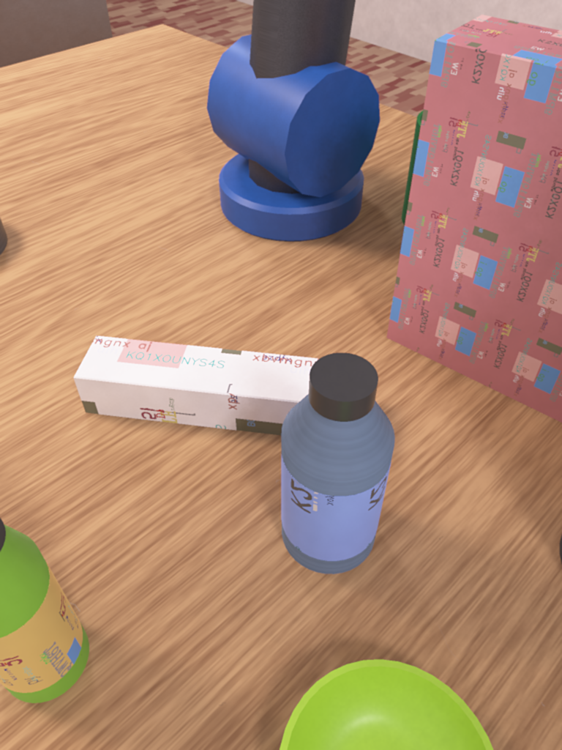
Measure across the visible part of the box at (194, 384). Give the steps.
Actual span ≈ 5.3 cm
Endpoints: (190, 424), (198, 346)
Span in the image = √((198 - 190)² + (424 - 346)²) = 78 px
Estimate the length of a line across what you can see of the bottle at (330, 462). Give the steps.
Actual span ≈ 5.2 cm
Endpoints: (281, 461), (390, 464)
Span in the image = √((390 - 281)² + (464 - 461)²) = 109 px
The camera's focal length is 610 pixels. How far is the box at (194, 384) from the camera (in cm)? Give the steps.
Depth = focal length · actual span / span in the image = 610 · 5.3 / 78 = 41.4 cm
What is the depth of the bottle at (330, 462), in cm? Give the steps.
Depth = focal length · actual span / span in the image = 610 · 5.2 / 109 = 29.1 cm
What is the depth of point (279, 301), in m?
0.507
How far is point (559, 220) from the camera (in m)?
0.337
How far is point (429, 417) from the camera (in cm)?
41.8
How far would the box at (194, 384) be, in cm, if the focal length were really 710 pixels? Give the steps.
Depth = focal length · actual span / span in the image = 710 · 5.3 / 78 = 48.2 cm
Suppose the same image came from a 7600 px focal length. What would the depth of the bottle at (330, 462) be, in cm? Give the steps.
Depth = focal length · actual span / span in the image = 7600 · 5.2 / 109 = 362.6 cm
